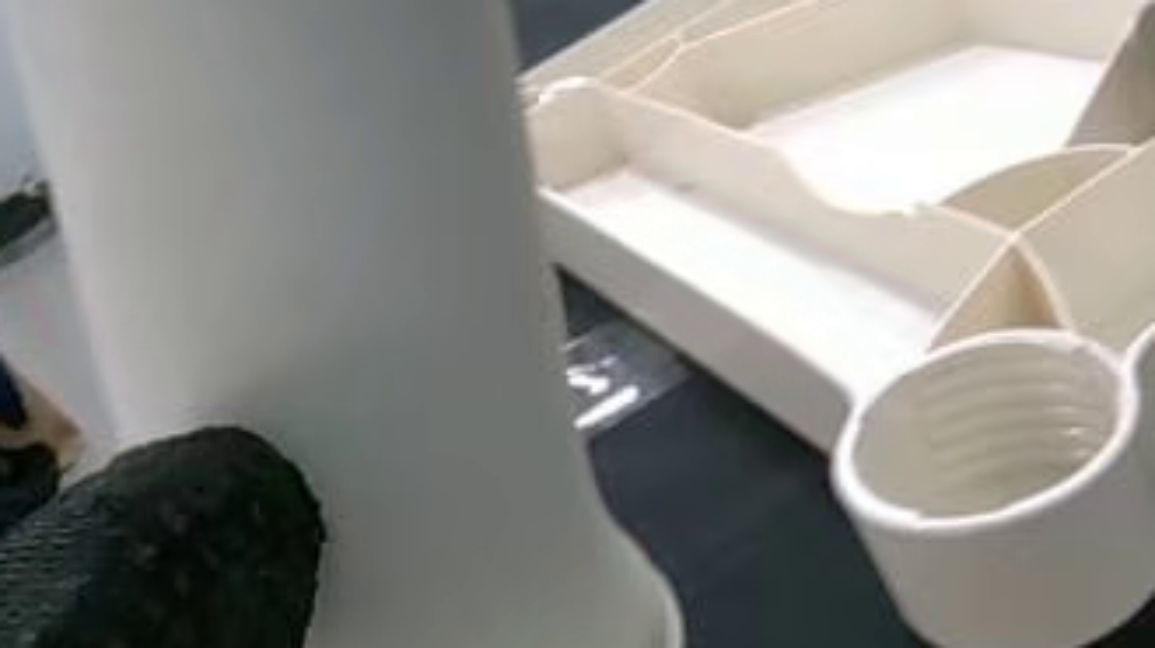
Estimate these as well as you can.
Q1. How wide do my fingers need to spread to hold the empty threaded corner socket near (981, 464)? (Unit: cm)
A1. 4.7 cm or so.

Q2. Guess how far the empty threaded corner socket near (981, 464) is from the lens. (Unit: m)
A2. It's roughly 0.244 m from the lens.

